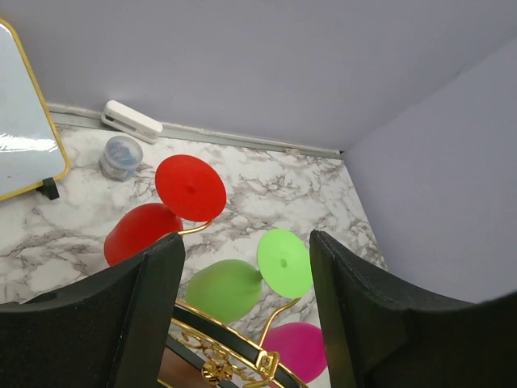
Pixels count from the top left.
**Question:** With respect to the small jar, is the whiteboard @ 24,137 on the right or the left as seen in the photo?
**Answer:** left

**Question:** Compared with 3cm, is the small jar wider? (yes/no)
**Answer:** yes

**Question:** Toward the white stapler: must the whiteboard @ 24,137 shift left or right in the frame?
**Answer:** right

